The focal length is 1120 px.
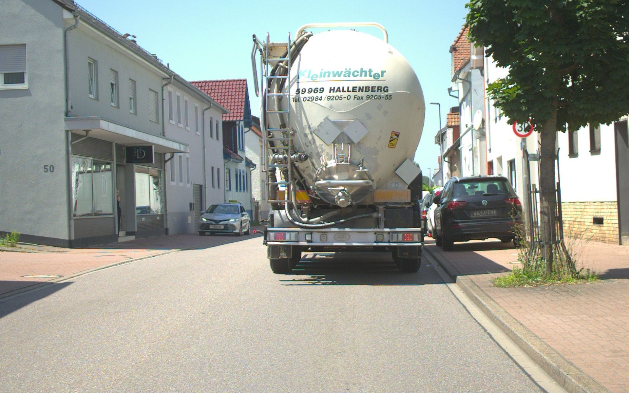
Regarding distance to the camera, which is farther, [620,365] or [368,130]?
[368,130]

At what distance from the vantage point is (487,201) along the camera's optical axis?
948 inches

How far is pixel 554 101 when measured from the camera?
47.9 ft

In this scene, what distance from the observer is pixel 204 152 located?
5522 centimetres

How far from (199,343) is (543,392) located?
363cm

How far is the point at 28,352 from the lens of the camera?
410 inches

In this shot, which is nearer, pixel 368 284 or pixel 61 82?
pixel 368 284

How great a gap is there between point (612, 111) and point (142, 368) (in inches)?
306

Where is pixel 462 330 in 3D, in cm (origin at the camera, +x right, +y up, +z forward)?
(149, -137, 1115)

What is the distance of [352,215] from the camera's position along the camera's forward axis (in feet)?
54.1

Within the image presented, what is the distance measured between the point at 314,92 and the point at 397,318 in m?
4.84

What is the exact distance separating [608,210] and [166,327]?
15.1 meters

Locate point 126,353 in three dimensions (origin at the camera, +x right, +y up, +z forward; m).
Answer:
(-1.64, -1.41, 9.89)

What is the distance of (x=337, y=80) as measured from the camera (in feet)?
52.6

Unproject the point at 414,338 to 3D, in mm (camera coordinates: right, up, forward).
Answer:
(987, -1400, 10858)

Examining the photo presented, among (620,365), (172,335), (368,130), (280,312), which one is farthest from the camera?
(368,130)

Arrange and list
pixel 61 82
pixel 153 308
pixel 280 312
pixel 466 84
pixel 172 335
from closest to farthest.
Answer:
1. pixel 172 335
2. pixel 280 312
3. pixel 153 308
4. pixel 61 82
5. pixel 466 84

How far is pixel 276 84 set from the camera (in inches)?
641

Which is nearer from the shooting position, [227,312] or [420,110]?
[227,312]

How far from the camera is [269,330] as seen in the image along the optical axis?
11356mm

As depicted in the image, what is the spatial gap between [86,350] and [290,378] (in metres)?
2.60

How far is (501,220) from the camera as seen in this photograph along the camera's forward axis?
23.9 m

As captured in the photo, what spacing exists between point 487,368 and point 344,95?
303 inches
